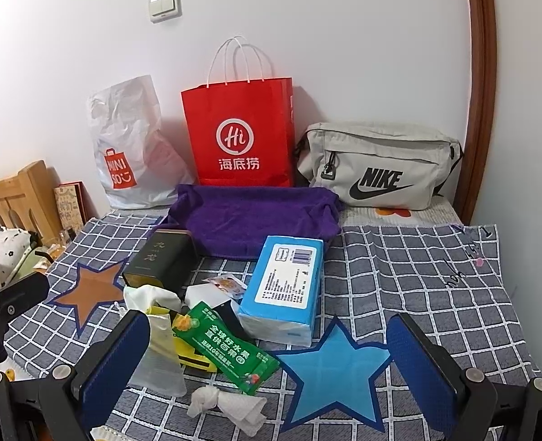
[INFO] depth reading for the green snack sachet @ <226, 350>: 302 mm
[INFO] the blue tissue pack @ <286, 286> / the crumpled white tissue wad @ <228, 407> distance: 166 mm
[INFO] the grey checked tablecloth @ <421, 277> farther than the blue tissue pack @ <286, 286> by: 54 mm
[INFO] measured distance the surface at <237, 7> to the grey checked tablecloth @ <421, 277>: 705 mm
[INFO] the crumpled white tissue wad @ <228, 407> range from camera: 252 mm
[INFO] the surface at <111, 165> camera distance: 583 mm
